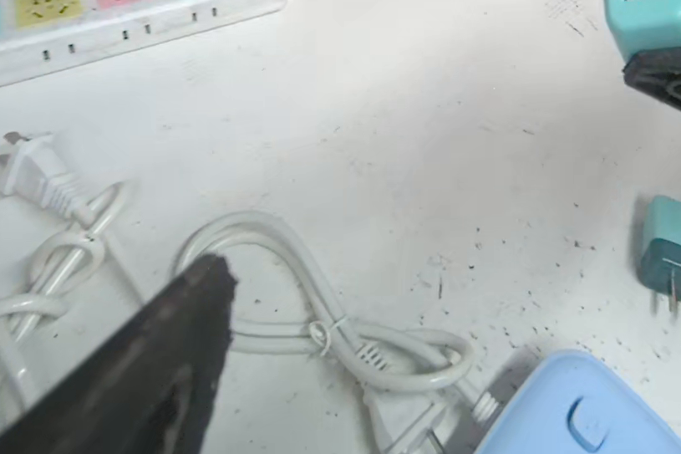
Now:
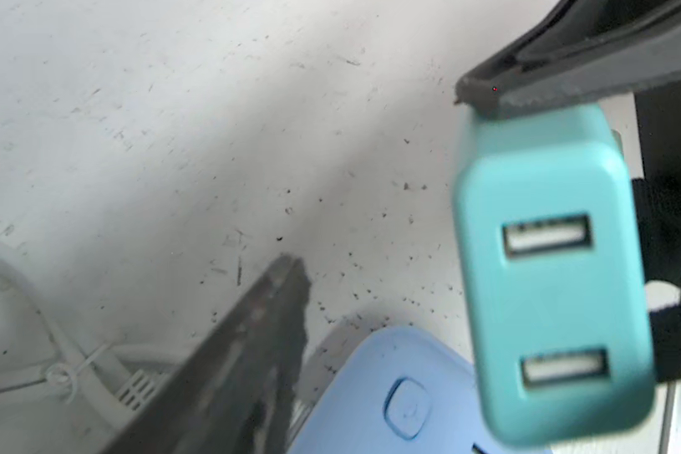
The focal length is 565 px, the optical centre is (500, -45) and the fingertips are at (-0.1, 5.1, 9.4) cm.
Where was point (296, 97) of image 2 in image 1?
[483, 154]
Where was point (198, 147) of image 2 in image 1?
[408, 182]
